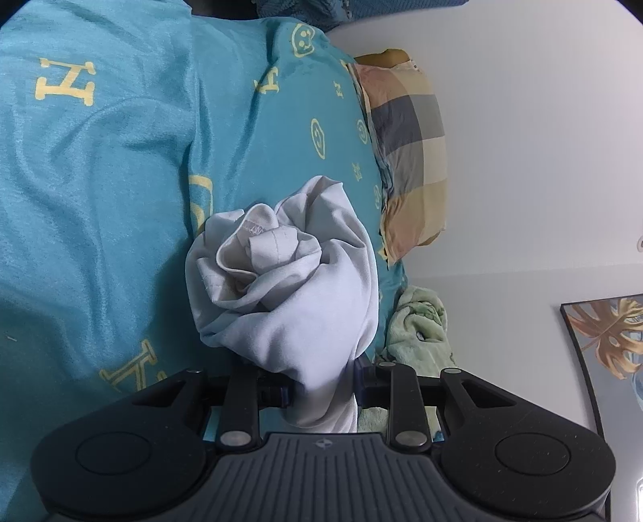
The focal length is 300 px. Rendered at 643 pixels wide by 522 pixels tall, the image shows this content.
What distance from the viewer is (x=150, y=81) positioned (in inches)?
6.11

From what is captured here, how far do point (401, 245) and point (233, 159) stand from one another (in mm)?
897

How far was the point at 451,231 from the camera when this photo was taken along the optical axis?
1361 mm

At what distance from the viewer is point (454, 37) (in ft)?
2.756

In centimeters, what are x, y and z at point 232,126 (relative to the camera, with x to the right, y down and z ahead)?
(-9.1, -15.2, 25.7)

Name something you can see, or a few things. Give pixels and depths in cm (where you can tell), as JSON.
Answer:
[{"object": "bunched pale grey cotton garment", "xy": [289, 273]}, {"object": "checked pillow", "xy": [410, 145], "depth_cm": 93.9}, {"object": "teal patterned bedsheet", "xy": [101, 201], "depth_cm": 13.5}]

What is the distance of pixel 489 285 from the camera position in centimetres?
138.7

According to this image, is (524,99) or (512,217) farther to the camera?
(512,217)

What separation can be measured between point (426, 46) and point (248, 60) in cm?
105.6

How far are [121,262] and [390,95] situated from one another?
37.62 inches

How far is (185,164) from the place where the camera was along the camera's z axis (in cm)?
19.9

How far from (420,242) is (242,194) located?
3.353 feet

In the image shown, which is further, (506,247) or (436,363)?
(506,247)

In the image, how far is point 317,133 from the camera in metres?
0.478

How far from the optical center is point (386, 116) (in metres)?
0.847

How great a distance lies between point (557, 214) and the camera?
44.78 inches

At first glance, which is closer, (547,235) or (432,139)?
(432,139)

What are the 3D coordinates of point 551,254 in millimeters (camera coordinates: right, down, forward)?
(1199, -140, 1259)
